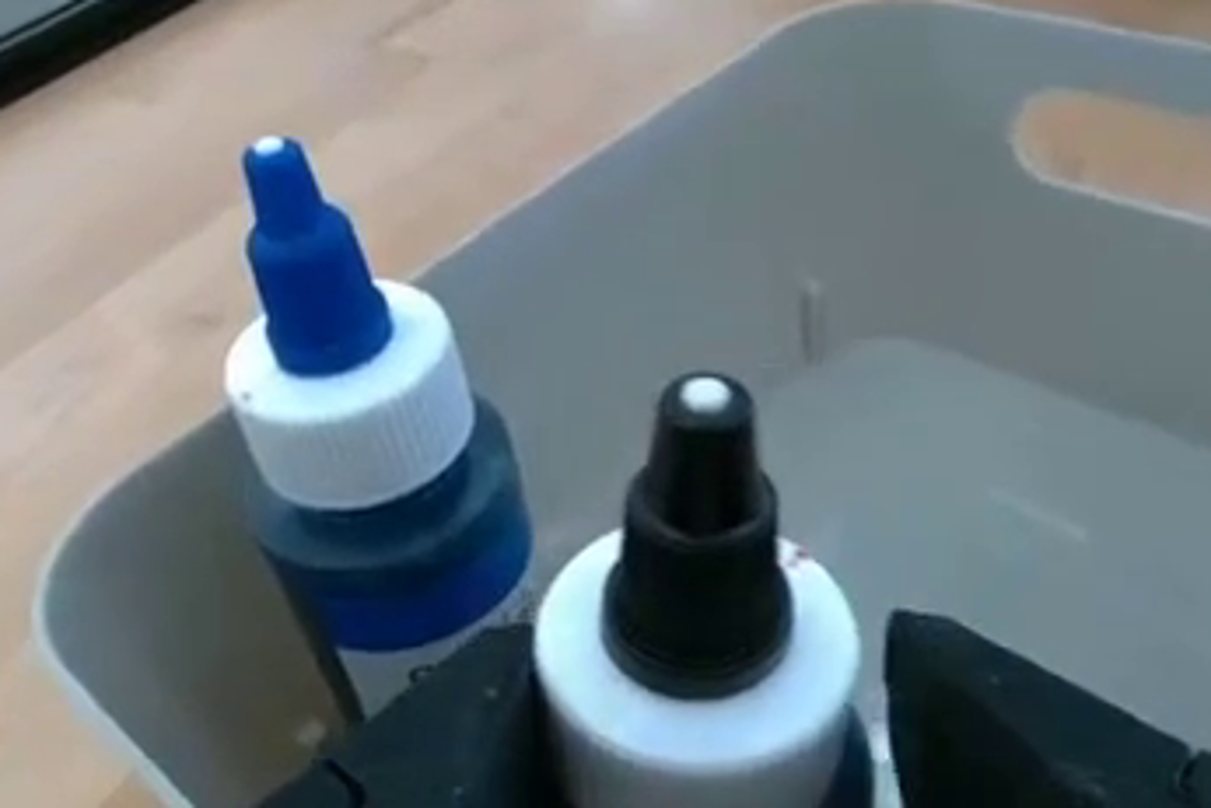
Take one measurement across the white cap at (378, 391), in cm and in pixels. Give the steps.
Actual size ≈ 2.6 cm
Endpoints: (247, 436), (459, 365)
Apparent size = √((459 − 247)² + (436 − 365)²) = 224 px
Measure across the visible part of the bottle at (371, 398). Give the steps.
Actual size ≈ 2.8 cm
Endpoints: (252, 459), (458, 354)
Apparent size = √((458 − 252)² + (459 − 354)²) = 231 px
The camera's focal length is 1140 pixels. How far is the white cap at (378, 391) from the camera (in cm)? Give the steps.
Distance = focal length × actual size ÷ apparent size = 1140 × 2.6 ÷ 224 = 13.2 cm
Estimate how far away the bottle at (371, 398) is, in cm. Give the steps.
Distance = focal length × actual size ÷ apparent size = 1140 × 2.8 ÷ 231 = 13.8 cm
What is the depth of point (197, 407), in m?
0.297
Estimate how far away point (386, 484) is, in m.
0.133
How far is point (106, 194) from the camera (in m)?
0.392
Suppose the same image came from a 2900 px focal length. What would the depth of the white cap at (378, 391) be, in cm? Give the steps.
Distance = focal length × actual size ÷ apparent size = 2900 × 2.6 ÷ 224 = 33.7 cm
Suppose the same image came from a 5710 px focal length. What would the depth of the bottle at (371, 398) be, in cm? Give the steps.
Distance = focal length × actual size ÷ apparent size = 5710 × 2.8 ÷ 231 = 69.2 cm
